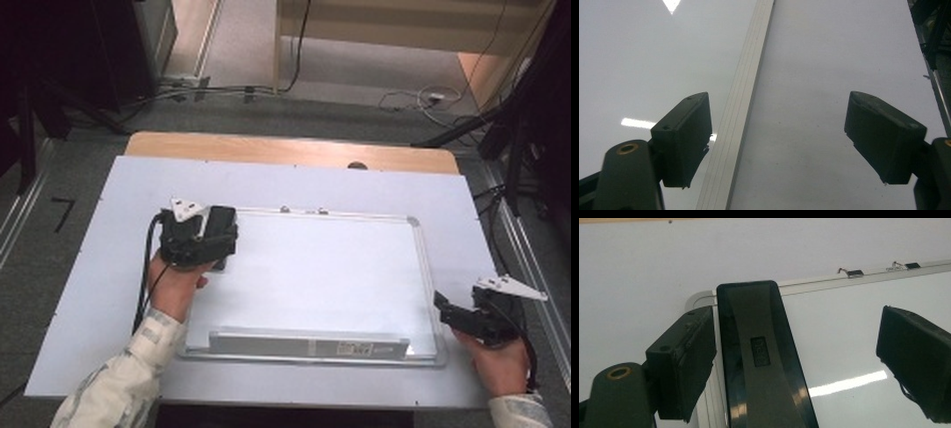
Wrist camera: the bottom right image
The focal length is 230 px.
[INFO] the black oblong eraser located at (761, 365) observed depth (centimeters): 14.7
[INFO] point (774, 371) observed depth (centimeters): 14.5
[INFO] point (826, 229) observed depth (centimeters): 30.6
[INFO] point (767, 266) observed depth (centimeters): 25.3
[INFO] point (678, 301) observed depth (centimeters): 21.5
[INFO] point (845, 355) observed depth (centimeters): 19.1
